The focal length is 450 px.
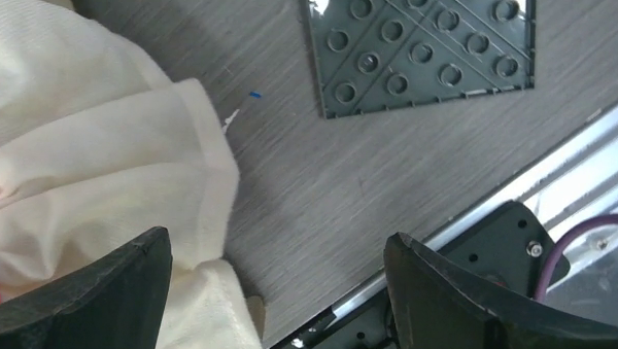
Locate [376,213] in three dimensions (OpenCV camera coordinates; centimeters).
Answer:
(4.7, 2.8, 31.8)

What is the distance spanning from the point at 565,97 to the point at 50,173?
30.1 cm

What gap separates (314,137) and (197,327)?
155 millimetres

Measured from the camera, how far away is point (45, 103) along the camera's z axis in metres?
0.16

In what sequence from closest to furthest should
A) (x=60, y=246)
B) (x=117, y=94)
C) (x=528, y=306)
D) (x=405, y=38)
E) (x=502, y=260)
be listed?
(x=528, y=306)
(x=60, y=246)
(x=117, y=94)
(x=405, y=38)
(x=502, y=260)

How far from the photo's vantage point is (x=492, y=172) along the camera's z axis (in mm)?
311

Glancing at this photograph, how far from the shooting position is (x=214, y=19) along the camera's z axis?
0.926 feet

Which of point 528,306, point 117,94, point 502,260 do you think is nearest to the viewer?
point 528,306

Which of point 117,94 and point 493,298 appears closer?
point 493,298

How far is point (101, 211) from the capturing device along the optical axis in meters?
0.16

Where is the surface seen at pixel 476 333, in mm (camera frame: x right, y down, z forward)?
(30, 29, 81)

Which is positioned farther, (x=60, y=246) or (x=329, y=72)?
(x=329, y=72)

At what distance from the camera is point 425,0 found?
26.2 centimetres

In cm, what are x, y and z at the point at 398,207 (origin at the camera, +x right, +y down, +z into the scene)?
(6.2, 2.3, 31.7)

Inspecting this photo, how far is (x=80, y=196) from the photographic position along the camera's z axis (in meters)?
0.16

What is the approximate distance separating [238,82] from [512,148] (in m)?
0.19

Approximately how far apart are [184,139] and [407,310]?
0.367 ft

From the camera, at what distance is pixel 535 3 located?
260 mm

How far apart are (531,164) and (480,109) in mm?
54

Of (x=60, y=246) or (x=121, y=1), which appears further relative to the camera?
(x=121, y=1)

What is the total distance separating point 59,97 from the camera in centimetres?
16.4

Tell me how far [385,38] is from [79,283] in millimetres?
224

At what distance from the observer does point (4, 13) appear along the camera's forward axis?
0.15 metres
